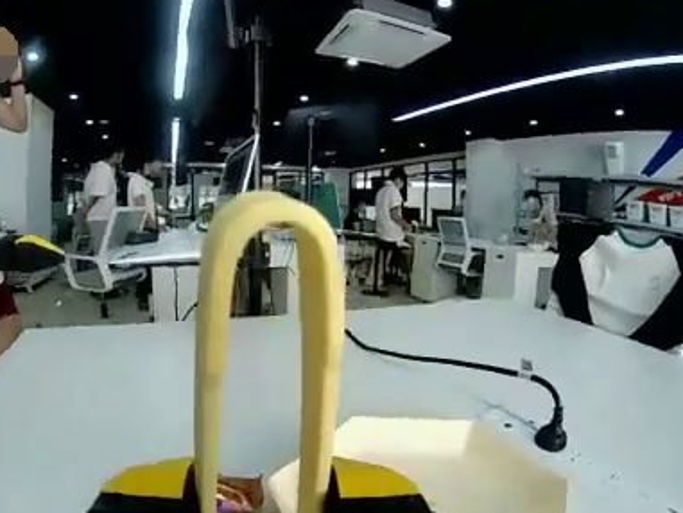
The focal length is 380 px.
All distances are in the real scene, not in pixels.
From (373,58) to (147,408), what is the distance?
3677 mm

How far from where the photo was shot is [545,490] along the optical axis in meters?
0.211

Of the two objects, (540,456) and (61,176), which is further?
(61,176)

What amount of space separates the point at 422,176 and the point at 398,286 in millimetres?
1920

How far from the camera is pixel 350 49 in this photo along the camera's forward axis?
10.271 ft

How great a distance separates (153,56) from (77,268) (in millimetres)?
2579

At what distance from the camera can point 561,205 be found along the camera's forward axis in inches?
129.95

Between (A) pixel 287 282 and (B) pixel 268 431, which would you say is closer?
(B) pixel 268 431

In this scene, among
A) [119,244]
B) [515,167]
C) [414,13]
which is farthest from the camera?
[515,167]

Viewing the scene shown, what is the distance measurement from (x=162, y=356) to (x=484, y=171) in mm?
5872

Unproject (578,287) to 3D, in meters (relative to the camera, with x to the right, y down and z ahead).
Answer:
(0.667, 0.067, 0.898)

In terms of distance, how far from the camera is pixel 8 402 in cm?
26.4

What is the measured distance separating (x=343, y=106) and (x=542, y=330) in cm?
168.1

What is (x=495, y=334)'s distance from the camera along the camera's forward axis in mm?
686

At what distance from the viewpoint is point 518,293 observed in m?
3.119

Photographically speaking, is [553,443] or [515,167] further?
[515,167]

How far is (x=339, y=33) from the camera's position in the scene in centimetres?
282.4

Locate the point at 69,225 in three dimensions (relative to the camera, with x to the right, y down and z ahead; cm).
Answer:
(-386.8, -54.7, 440.1)

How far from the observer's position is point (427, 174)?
5739 millimetres

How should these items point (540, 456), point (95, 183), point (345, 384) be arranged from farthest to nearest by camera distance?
point (95, 183)
point (345, 384)
point (540, 456)

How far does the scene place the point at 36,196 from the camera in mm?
3540

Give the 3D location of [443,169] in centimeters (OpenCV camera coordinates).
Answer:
(162.4, -135.1, 564.8)

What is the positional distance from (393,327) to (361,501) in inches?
24.84
